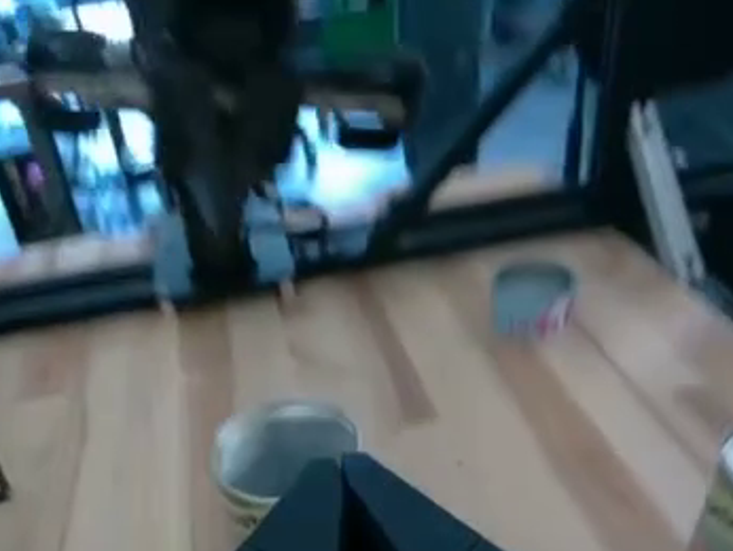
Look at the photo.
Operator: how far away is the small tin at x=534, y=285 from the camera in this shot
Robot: About 51.6 cm
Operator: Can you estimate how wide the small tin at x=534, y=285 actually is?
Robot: About 5.6 cm
